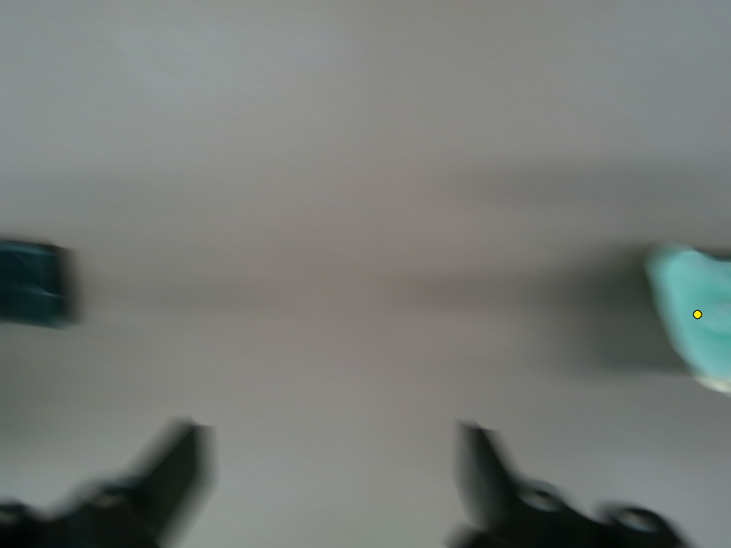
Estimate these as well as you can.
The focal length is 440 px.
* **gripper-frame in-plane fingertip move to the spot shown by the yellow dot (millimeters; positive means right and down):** [263, -11]
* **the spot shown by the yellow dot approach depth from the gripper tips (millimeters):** 169
